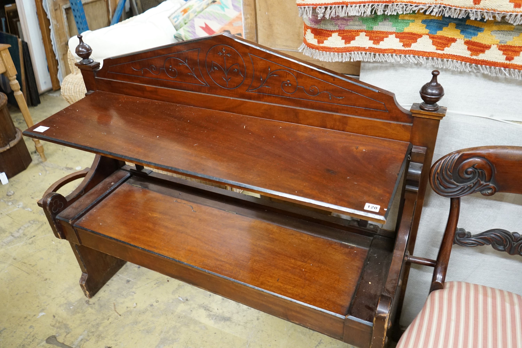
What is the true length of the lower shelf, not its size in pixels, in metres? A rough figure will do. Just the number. 1.1
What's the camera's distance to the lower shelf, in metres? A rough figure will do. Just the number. 1.9
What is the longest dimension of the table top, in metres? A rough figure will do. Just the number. 1.1
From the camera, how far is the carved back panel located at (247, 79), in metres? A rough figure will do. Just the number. 1.8
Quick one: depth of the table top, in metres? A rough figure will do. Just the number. 1.7
